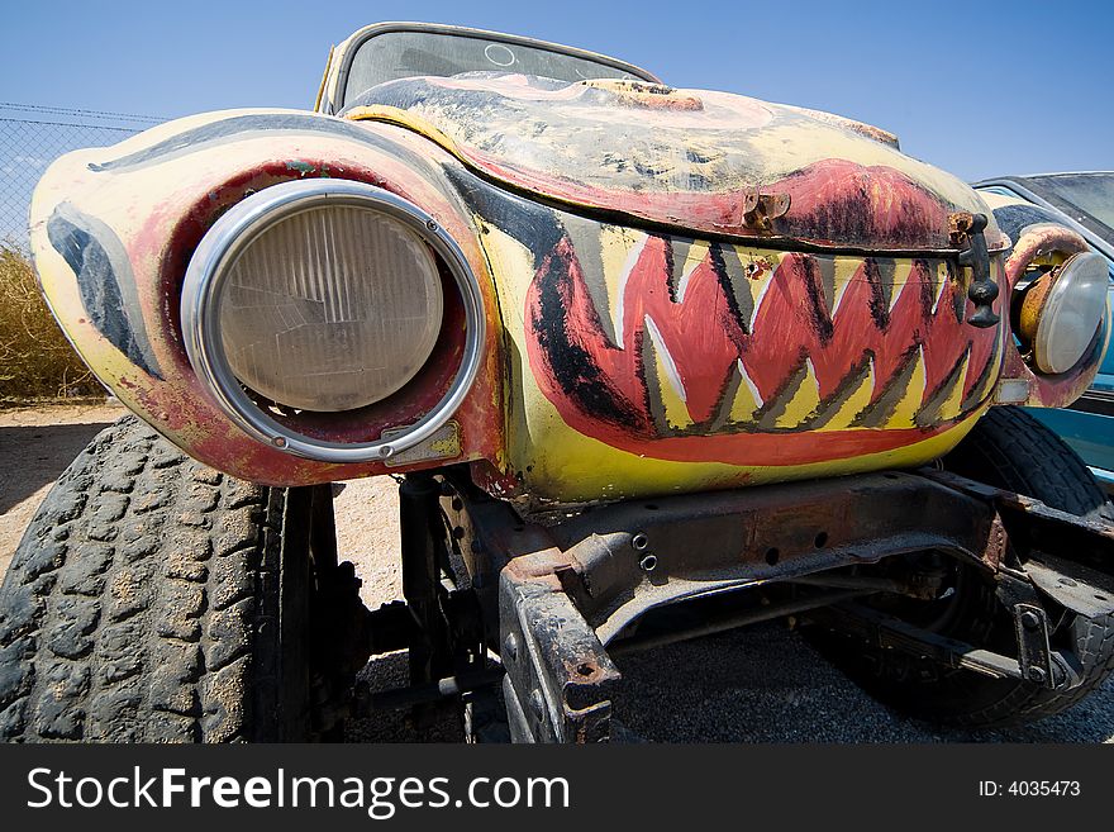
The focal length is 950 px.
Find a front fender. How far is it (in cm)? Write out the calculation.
Location: (156, 234)
Edges: (34, 204), (498, 360)
Size in the image = √((498 − 34)² + (360 − 204)²) = 490 px
Actual size ≈ 34.7 cm
Distance from the camera = focal length × actual size ÷ size in the image = 950 × 34.7 ÷ 490 = 67.3 cm
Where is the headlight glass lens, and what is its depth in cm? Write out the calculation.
Location: (331, 309)
Edges: (224, 347), (437, 271)
Size in the image = √((437 − 224)² + (347 − 271)²) = 226 px
Actual size ≈ 16.3 cm
Distance from the camera = focal length × actual size ÷ size in the image = 950 × 16.3 ÷ 226 = 68.5 cm
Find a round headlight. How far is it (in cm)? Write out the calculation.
Location: (328, 315)
Edges: (181, 298), (485, 336)
Size in the image = √((485 − 181)² + (336 − 298)²) = 306 px
Actual size ≈ 21.9 cm
Distance from the camera = focal length × actual size ÷ size in the image = 950 × 21.9 ÷ 306 = 68.0 cm
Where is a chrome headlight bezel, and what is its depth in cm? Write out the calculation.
Location: (239, 239)
Edges: (189, 267), (477, 371)
Size in the image = √((477 − 189)² + (371 − 267)²) = 306 px
Actual size ≈ 20.8 cm
Distance from the camera = focal length × actual size ÷ size in the image = 950 × 20.8 ÷ 306 = 64.6 cm
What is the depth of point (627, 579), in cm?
85.5
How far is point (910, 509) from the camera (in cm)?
101.0
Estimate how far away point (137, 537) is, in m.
0.828
